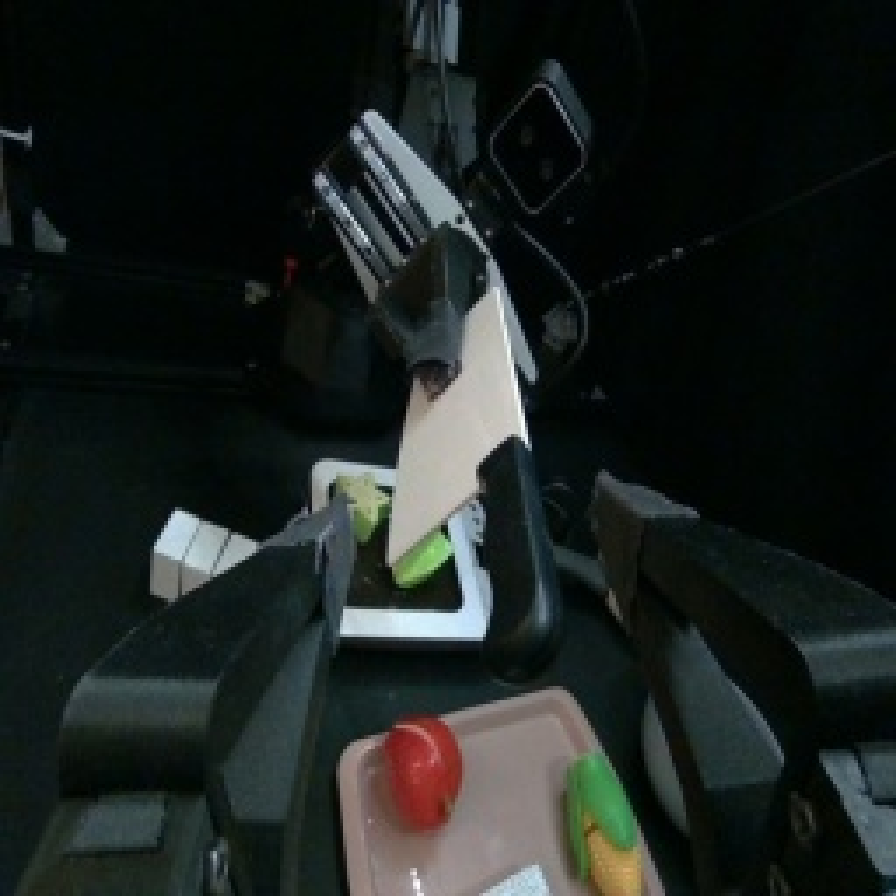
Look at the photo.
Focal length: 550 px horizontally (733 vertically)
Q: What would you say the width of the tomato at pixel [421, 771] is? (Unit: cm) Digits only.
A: 4.7
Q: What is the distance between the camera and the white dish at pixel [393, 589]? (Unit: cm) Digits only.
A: 42.3
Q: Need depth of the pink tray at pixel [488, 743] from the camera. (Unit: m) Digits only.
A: 0.413
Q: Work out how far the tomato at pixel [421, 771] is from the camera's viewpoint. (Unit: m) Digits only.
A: 0.337
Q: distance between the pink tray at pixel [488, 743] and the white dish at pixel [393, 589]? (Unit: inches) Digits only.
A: 4.4
